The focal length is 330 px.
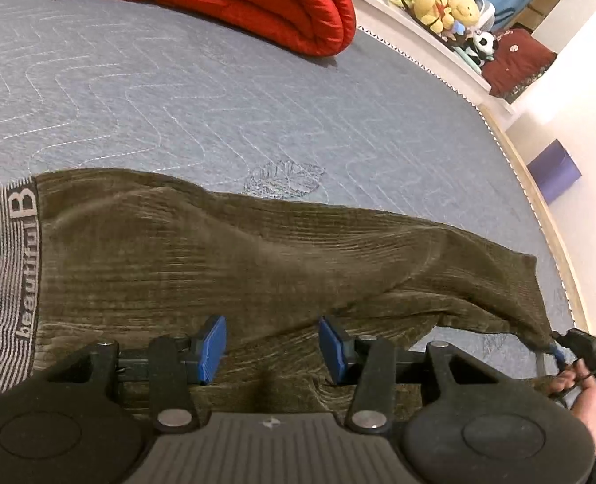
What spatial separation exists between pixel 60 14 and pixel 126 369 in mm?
660

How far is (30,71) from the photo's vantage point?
0.28 meters

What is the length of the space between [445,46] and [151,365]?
1494 mm

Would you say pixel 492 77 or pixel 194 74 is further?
pixel 492 77

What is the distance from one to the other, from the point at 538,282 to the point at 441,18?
1.15 meters

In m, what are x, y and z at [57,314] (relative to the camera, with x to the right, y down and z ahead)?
(-0.162, 0.050, 0.173)

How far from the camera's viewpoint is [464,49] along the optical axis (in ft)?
3.91

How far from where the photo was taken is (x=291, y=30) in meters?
0.58

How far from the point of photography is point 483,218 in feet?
2.06

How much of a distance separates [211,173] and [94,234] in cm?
15.9

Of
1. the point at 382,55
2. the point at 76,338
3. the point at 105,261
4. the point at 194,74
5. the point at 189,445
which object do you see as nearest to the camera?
the point at 189,445

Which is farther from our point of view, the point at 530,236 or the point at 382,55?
the point at 382,55

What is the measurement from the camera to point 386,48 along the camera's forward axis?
1021mm

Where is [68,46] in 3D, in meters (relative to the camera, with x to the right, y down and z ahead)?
(-0.343, -0.300, 0.337)

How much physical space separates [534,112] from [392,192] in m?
1.37

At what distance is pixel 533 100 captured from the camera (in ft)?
3.79

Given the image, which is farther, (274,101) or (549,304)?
(549,304)

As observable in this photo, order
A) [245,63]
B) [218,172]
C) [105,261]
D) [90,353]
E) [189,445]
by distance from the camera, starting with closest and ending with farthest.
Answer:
[189,445]
[90,353]
[105,261]
[218,172]
[245,63]

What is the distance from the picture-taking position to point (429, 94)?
948 mm

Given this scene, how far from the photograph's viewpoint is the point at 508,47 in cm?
106.4

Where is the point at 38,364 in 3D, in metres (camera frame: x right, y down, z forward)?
(-0.175, 0.085, 0.158)

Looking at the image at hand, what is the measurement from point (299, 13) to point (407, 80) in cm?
50.9

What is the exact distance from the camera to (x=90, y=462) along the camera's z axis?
3.9cm
